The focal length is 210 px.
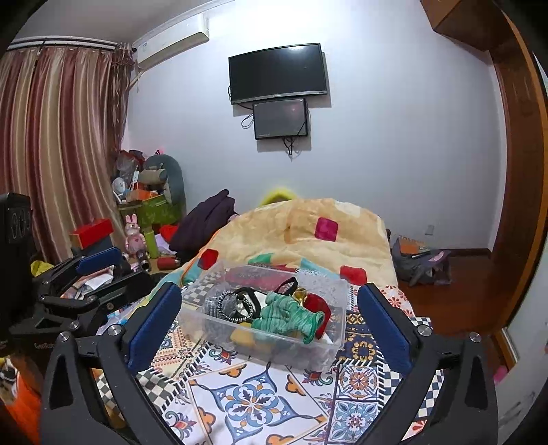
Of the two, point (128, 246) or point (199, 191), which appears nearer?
point (128, 246)

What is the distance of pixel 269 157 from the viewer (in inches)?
62.93

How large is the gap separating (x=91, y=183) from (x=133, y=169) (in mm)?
480

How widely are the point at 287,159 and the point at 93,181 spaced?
5.685 ft

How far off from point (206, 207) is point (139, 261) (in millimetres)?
483

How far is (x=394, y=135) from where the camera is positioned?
1.25m

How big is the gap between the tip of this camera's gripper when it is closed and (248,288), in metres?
0.28

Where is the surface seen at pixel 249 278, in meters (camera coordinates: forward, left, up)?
(0.448, 0.040, -0.110)

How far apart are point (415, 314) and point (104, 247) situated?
6.341 ft

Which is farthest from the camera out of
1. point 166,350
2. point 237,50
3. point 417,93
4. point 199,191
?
point 199,191

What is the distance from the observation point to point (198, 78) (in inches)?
57.82

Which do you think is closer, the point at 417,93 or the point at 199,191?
the point at 417,93

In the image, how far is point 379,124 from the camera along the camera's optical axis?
126.1 cm

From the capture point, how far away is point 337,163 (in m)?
1.47

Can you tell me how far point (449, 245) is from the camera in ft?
4.56

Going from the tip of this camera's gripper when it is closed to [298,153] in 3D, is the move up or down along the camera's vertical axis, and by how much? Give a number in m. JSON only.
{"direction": "up", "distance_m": 0.592}

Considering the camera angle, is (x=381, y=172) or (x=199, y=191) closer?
(x=381, y=172)

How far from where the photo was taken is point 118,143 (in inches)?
68.65

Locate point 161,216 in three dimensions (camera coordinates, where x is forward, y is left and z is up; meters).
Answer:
(1.678, 0.926, 0.097)

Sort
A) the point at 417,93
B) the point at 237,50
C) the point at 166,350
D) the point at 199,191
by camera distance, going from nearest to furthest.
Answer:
the point at 166,350 < the point at 417,93 < the point at 237,50 < the point at 199,191

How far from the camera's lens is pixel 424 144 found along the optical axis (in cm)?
119.7

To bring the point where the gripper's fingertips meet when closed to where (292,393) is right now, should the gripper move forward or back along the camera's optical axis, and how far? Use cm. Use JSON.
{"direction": "forward", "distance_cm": 9.3}

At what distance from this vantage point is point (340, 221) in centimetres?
80.0

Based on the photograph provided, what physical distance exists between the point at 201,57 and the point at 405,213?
221.4cm

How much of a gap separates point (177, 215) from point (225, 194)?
2.964 feet

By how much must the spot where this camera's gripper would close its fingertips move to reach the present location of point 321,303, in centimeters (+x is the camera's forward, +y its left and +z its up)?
(17.9, -8.1, -8.1)

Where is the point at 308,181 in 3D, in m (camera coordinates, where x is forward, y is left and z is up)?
(1.584, -0.312, 0.351)
